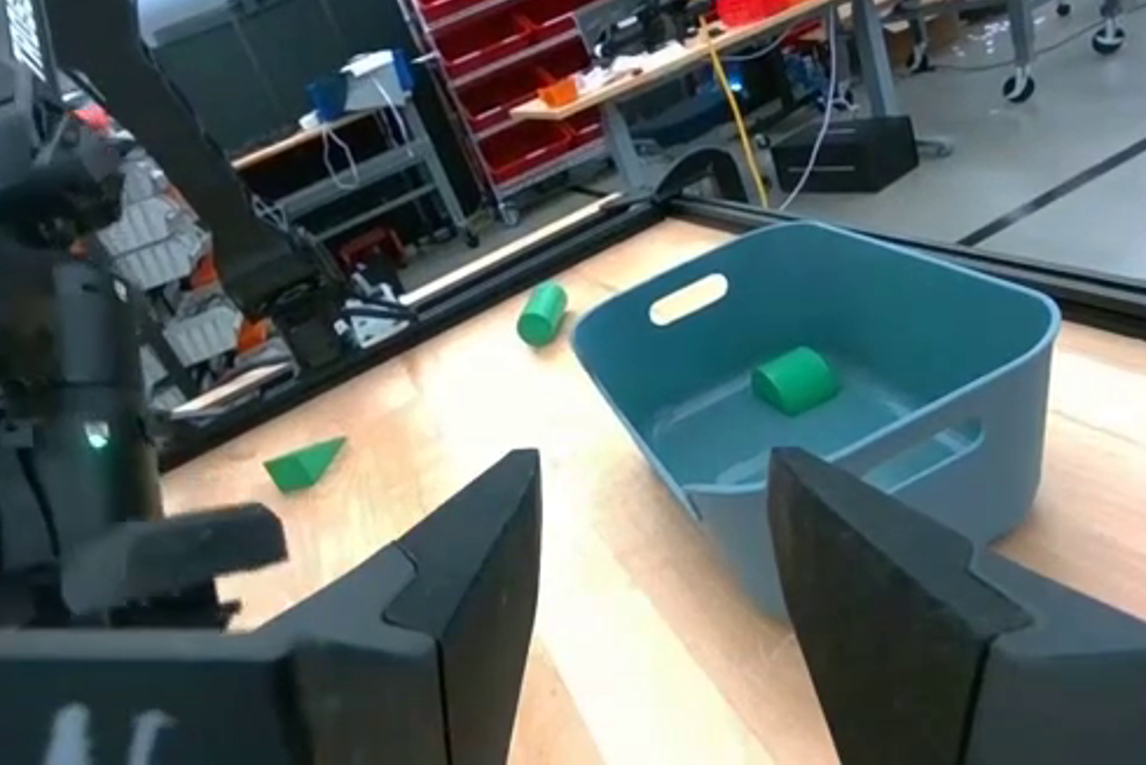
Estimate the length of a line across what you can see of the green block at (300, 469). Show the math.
True size ≈ 4.5 cm
Edges: (274, 479), (336, 456)
Size in the image = √((336 − 274)² + (479 − 456)²) = 66 px
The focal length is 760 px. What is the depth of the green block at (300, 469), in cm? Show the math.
Depth = focal length × true size ÷ size in the image = 760 × 4.5 ÷ 66 = 51.8 cm
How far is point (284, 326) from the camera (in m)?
0.693
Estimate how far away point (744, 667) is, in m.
0.274
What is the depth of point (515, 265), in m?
0.773
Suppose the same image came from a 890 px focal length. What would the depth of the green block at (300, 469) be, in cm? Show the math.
Depth = focal length × true size ÷ size in the image = 890 × 4.5 ÷ 66 = 60.7 cm
